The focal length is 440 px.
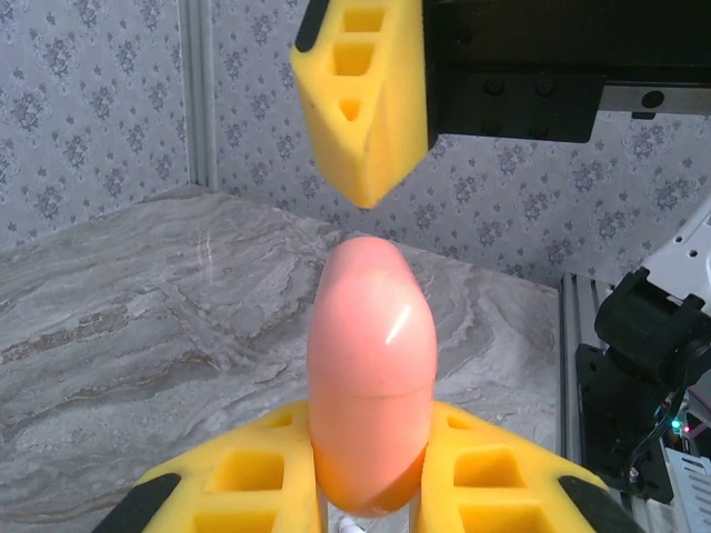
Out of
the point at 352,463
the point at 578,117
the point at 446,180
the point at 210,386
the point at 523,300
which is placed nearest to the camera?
the point at 352,463

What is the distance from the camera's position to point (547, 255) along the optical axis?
28.73 inches

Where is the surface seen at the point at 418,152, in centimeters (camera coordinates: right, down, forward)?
(1.8, -3.5, 13.4)

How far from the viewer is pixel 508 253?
2.469ft

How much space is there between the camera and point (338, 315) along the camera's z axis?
67 mm

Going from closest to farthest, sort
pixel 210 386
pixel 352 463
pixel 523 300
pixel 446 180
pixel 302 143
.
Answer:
1. pixel 352 463
2. pixel 210 386
3. pixel 523 300
4. pixel 446 180
5. pixel 302 143

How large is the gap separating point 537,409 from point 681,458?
0.135 m

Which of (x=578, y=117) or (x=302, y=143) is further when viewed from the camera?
(x=302, y=143)

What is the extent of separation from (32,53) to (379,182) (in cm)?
68.8

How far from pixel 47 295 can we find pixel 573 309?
68.5 centimetres

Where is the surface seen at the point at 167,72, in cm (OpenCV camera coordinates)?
(-34.7, -34.9, 77.5)

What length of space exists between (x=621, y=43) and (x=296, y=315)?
0.451 metres

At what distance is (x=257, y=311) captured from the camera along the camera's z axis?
0.528 metres

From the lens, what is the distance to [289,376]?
17.29 inches

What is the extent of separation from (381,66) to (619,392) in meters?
0.441

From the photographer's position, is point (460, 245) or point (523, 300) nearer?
point (523, 300)

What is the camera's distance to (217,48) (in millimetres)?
801

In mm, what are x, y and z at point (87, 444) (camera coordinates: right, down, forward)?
(-219, 142, 345)

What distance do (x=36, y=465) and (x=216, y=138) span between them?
2.282ft

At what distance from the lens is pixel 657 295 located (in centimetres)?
37.6

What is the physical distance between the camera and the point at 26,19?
549mm

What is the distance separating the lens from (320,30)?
0.335 ft

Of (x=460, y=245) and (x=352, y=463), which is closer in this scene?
(x=352, y=463)
